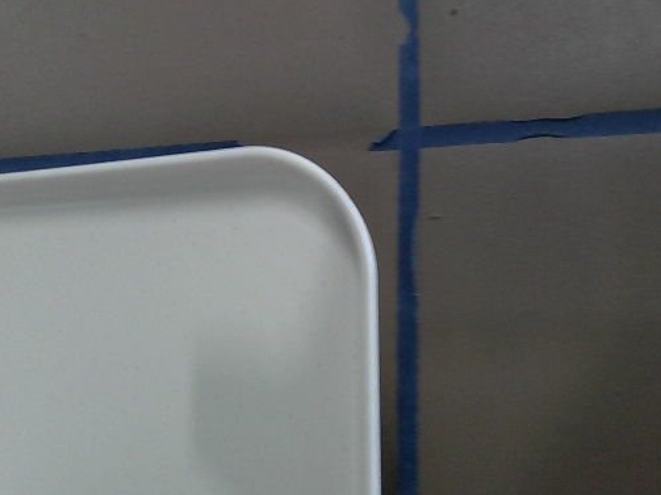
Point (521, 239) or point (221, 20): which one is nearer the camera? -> Point (521, 239) sits closer.
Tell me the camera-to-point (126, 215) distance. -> About 216 millimetres from the camera.
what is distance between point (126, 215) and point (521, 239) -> Around 163 millimetres, point to point.
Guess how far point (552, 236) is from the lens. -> I'd say 261 millimetres.
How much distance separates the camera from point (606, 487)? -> It's roughly 247 millimetres from the lens.
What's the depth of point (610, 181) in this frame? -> The camera is 255 millimetres from point (610, 181).
